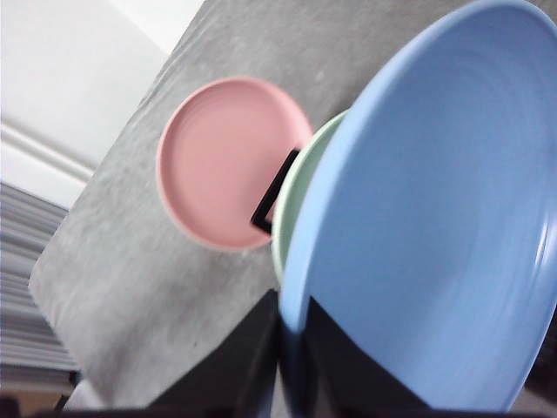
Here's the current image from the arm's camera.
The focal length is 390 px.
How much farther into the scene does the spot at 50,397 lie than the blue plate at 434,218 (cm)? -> 153.2
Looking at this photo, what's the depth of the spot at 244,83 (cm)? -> 43.3
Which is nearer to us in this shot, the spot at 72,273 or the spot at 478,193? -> spot at 478,193
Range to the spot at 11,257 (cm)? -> 140.9
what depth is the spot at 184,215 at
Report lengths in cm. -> 43.8
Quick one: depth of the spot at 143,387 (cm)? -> 54.1
